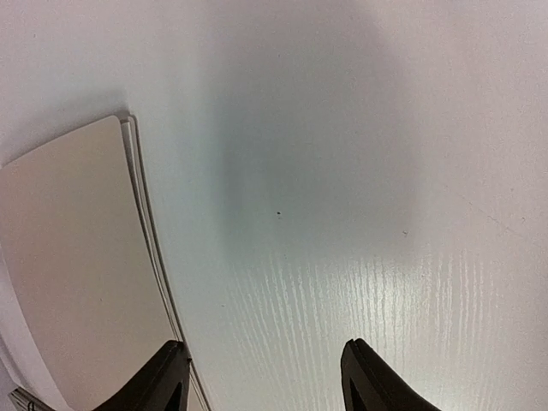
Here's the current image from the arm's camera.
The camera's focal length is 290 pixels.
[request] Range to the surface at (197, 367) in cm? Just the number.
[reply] 19.8
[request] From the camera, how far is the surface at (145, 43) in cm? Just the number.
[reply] 16.0
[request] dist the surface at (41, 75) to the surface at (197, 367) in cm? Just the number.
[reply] 28.9
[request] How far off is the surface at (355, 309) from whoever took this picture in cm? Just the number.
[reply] 15.2
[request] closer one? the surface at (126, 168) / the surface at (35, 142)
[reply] surface at (126, 168)
